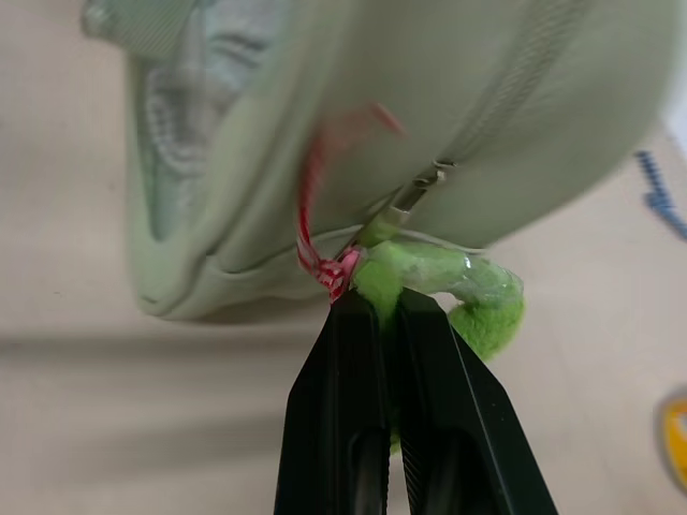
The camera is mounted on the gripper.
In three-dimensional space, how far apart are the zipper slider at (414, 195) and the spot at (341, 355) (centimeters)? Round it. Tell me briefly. 4 cm
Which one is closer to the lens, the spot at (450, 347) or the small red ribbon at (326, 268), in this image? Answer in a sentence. I'd say the spot at (450, 347).
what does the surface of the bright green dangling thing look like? it looks soft and fuzzy, with a shiny clear piece over part of it.
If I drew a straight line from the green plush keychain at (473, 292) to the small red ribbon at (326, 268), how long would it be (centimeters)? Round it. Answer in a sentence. The distance is about 3 cm.
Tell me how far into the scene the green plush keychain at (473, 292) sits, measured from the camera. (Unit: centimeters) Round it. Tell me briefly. Roughly 10 cm.
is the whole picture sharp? no, it's fairly soft overall, with blur on parts of the bag and the background.
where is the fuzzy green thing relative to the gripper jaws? partly between the jaws
